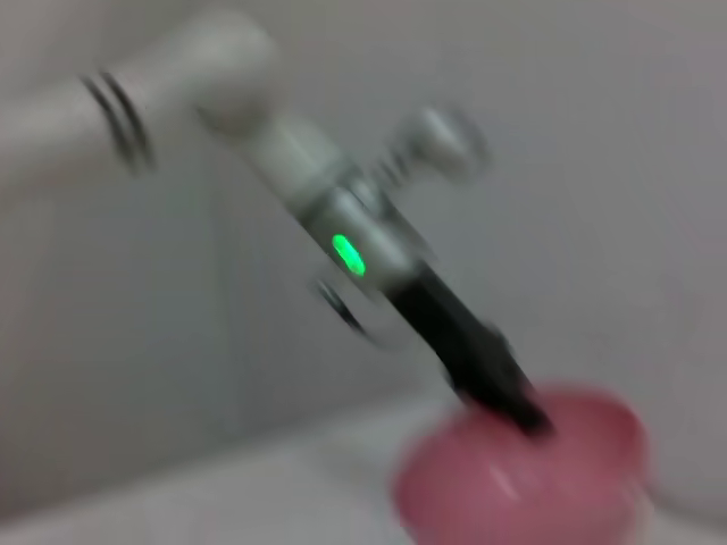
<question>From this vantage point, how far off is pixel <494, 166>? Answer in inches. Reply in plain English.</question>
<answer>By my estimate, pixel <494, 166> is 31.0 in from the camera.</answer>
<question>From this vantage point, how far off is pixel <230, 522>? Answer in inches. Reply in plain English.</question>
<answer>By my estimate, pixel <230, 522> is 26.8 in from the camera.</answer>
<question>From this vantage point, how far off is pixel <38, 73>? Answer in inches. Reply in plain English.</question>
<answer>By my estimate, pixel <38, 73> is 59.7 in from the camera.</answer>
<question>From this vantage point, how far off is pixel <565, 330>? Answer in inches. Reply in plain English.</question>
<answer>By my estimate, pixel <565, 330> is 29.9 in from the camera.</answer>
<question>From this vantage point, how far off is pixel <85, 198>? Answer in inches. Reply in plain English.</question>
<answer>By my estimate, pixel <85, 198> is 56.1 in from the camera.</answer>
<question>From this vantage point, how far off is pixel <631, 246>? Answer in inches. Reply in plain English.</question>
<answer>By my estimate, pixel <631, 246> is 26.4 in from the camera.</answer>
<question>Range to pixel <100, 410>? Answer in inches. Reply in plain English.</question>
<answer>The image puts pixel <100, 410> at a depth of 55.9 in.</answer>
